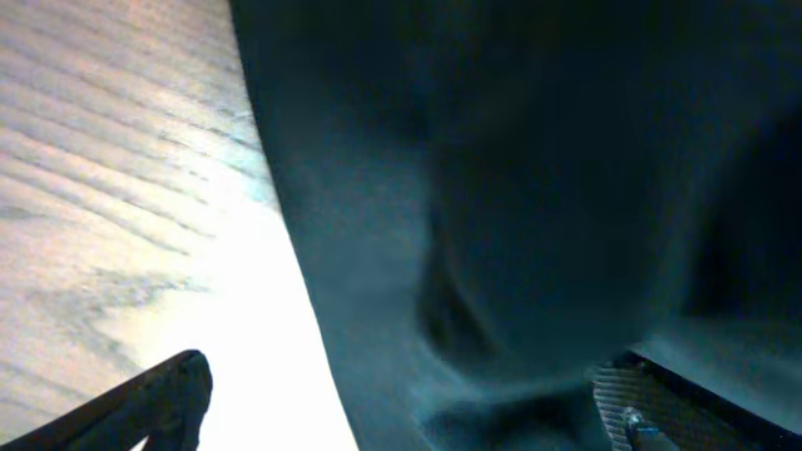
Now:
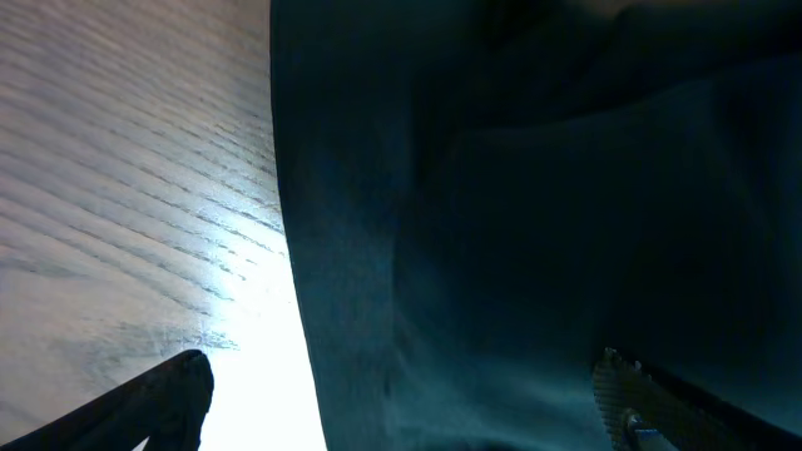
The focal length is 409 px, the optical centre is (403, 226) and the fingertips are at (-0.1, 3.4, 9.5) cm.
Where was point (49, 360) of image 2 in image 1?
[29, 311]
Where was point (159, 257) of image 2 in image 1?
[123, 190]
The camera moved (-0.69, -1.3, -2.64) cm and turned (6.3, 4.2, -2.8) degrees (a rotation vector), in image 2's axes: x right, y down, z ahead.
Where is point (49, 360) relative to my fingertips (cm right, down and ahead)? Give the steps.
Same point in image 1: (29, 311)
Lens distortion: small
With the camera's turn undone = (29, 311) rotated by (-6.3, -4.2, 2.8) degrees = (-48, 346)
Parallax in x = -48 - 49 = -97 px
Pixels from centre = -48 - 403 = -451 px
Depth = (focal length * move right - pixels from centre * move ahead) / parallax = (409 * (-0.69) - (-451) * (-2.64)) / (-97) = (-282.21 - 1190.64) / (-97) = -1472.85 / (-97) = 15.2 cm
Right of the camera ~ -13.4 cm
Down from the camera ~ 5.1 cm
From the fingertips = (right, down, depth) - fingertips = (-13.4, 5.1, 15.2) - (-0.1, 3.4, 9.5) = (-13.3, 1.7, 5.7) cm
Between the fingers? no
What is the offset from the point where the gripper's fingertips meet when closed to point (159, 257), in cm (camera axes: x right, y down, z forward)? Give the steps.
Same point in image 1: (123, 190)
Lens distortion: small
With the camera's turn undone = (123, 190) rotated by (-6.3, -4.2, 2.8) degrees = (79, 219)
Parallax in x = 79 - 159 = -80 px
Pixels from centre = 79 - 403 = -324 px
Depth = (focal length * move right - pixels from centre * move ahead) / parallax = (409 * (-0.69) - (-324) * (-2.64)) / (-80) = (-282.21 - 855.36) / (-80) = -1137.57 / (-80) = 14.2 cm
Right of the camera = (x - centre x) * depth / focal length = (159 - 403) * 14.2 / 409 = -8.5 cm
Down from the camera = (y - centre y) * depth / focal length = (257 - 226) * 14.2 / 409 = 1.1 cm
From the fingertips = (right, down, depth) - fingertips = (-8.5, 1.1, 14.2) - (-0.1, 3.4, 9.5) = (-8.4, -2.3, 4.7) cm
Between the fingers? no
